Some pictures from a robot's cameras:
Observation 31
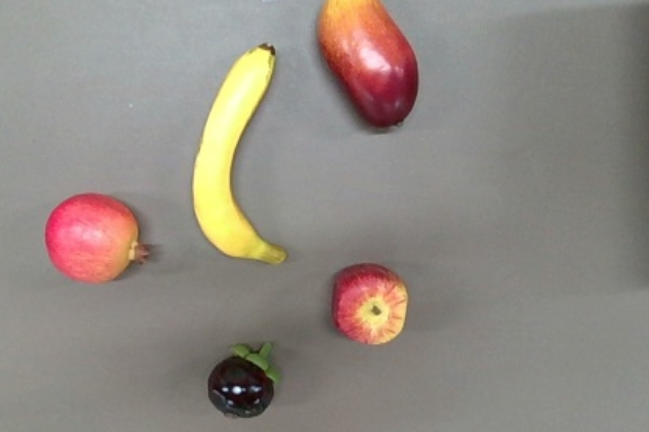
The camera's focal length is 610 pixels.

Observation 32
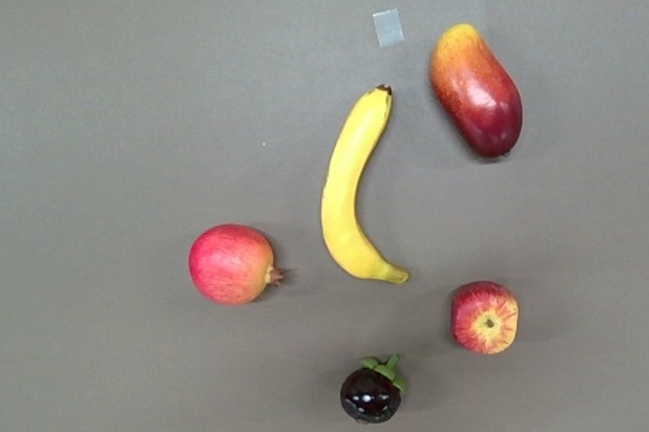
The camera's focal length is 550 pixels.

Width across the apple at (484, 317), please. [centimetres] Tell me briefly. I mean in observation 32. The apple at (484, 317) has a width of 6.2 centimetres.
